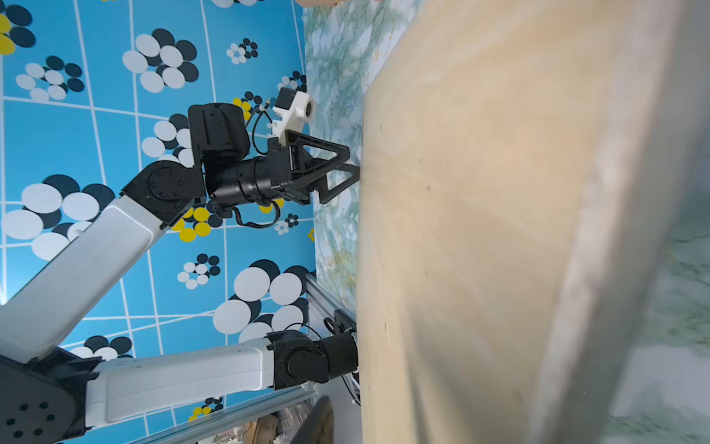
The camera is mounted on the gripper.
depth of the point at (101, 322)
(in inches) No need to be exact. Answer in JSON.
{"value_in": 25}
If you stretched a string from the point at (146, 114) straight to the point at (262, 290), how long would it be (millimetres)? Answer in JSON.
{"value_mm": 399}
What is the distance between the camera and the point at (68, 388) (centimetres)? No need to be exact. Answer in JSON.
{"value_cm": 35}
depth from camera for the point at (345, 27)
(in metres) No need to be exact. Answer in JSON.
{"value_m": 0.49}
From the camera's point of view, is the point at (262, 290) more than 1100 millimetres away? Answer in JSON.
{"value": false}
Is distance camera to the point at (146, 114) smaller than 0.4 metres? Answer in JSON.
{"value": false}
